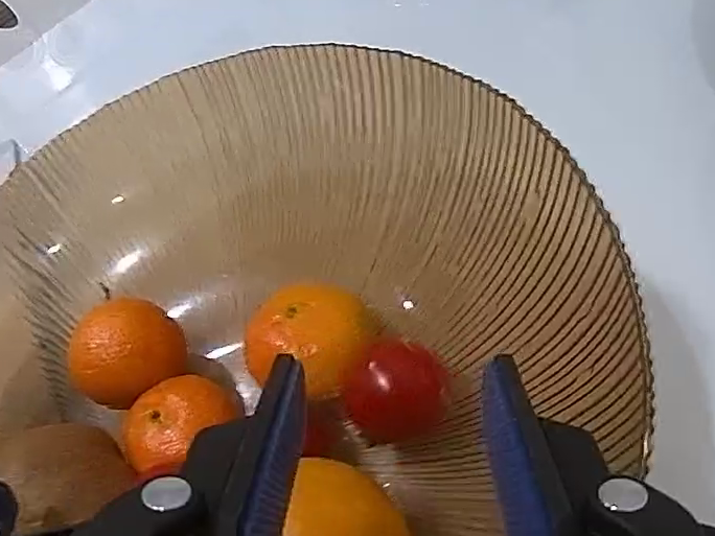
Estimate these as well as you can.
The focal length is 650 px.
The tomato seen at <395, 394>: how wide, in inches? 1.2 in
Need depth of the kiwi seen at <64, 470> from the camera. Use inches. 6.7 in
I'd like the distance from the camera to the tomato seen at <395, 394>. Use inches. 7.1 in
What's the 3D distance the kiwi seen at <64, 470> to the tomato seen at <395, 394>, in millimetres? 106 mm
